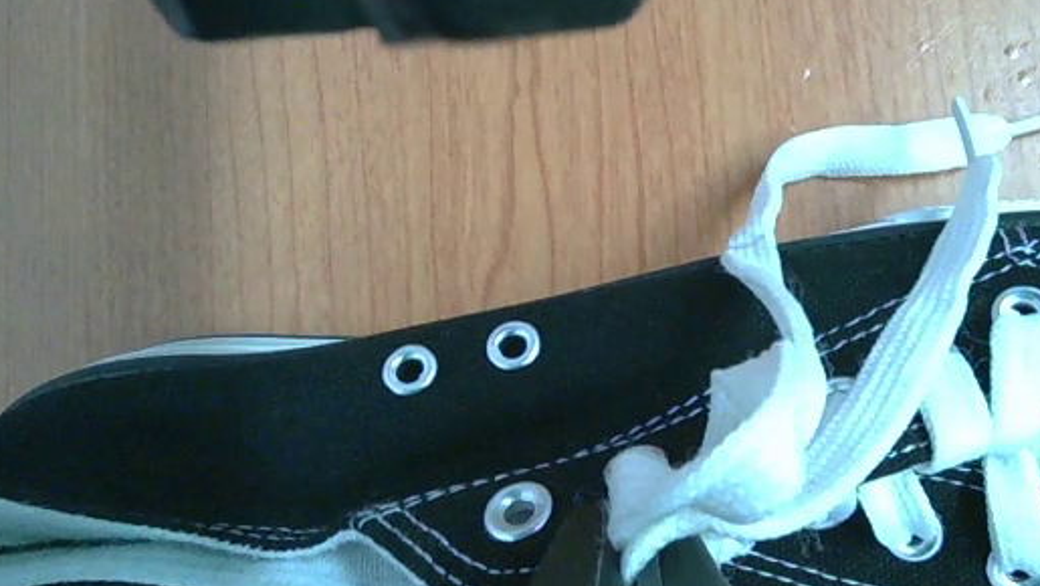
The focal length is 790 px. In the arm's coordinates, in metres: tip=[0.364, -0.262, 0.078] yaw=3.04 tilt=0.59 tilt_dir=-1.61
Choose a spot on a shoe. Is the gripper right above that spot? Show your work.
Shoe: pixel (966, 439)
Where the gripper would land: (630, 555)
Gap right in the picture ≈ 0.048 m
Gap up in the picture ≈ 0.013 m
Picture right, in the arm's axes = (cos(yaw), sin(yaw)) = (cos(3.04), sin(3.04)) = (-0.995, 0.101)
Picture up, in the arm's axes = (-sin(yaw), cos(yaw)) = (-0.101, -0.995)
Move = gap right × picture right + gap up × picture up = 0.048 × (-0.995, 0.101) + 0.013 × (-0.101, -0.995) = (-0.049, -0.008) m
New position = tip + move = (0.364, -0.262) + (-0.049, -0.008) = (0.315, -0.270) m
Distance to move = √((-0.049)² + (-0.008)²) = 0.050 m
Lined up (within 0.02 m)? 0.050 ≥ 0.02, so no
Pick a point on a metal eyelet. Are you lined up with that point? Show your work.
Metal eyelet: pixel (517, 510)
Where the gripper would land: (630, 555)
Gap right in the picture ≈ -0.016 m
Gap up in the picture ≈ 0.003 m
Picture right, in the arm's axes = (cos(yaw), sin(yaw)) = (cos(3.04), sin(3.04)) = (-0.995, 0.101)
Picture up, in the arm's axes = (-sin(yaw), cos(yaw)) = (-0.101, -0.995)
Move = gap right × picture right + gap up × picture up = -0.016 × (-0.995, 0.101) + 0.003 × (-0.101, -0.995) = (0.016, -0.005) m
New position = tip + move = (0.364, -0.262) + (0.016, -0.005) = (0.380, -0.267) m
Distance to move = √(0.016² + (-0.005)²) = 0.017 m
Lined up (within 0.02 m)? 0.017 < 0.02, so yes
